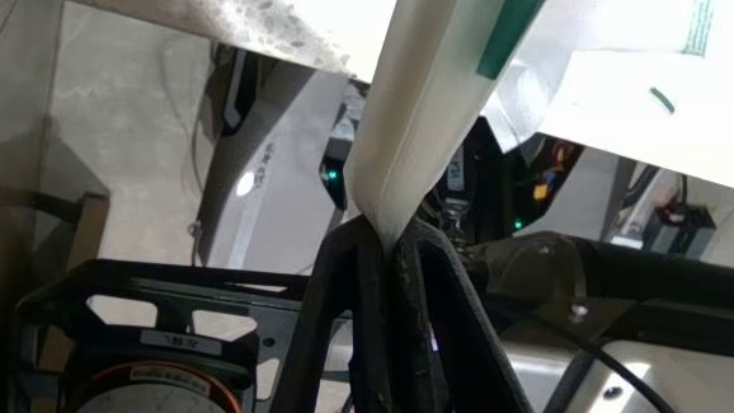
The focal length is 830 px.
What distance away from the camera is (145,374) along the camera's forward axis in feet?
1.249

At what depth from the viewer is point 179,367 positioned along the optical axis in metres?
0.389

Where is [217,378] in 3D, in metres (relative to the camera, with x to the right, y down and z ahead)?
(-0.075, 0.085, 0.399)

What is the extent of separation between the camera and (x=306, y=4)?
10.78 inches

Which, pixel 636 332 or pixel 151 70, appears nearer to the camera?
pixel 636 332

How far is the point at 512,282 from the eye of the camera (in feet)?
1.898

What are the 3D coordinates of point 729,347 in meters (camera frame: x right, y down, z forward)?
(0.211, 0.083, 0.490)

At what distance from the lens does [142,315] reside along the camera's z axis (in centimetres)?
40.2

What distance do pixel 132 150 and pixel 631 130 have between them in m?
1.160

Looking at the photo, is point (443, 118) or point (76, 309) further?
point (76, 309)

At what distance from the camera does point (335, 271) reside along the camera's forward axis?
11.9 centimetres

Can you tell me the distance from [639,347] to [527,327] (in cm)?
6.8

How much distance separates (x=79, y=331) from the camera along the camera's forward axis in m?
0.393

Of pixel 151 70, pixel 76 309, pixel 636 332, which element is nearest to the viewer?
pixel 76 309

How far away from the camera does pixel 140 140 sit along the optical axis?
1335mm

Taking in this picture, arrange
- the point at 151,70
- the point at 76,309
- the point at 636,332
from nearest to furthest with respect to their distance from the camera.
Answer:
1. the point at 76,309
2. the point at 636,332
3. the point at 151,70

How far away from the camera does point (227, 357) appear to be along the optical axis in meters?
0.408

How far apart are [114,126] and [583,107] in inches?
43.85

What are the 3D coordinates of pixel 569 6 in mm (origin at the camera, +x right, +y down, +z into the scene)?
(62, -61, 267)

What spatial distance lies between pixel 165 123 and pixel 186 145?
5.0 centimetres

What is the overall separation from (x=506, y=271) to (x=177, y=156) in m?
0.891

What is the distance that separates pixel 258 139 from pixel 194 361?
2.156 feet
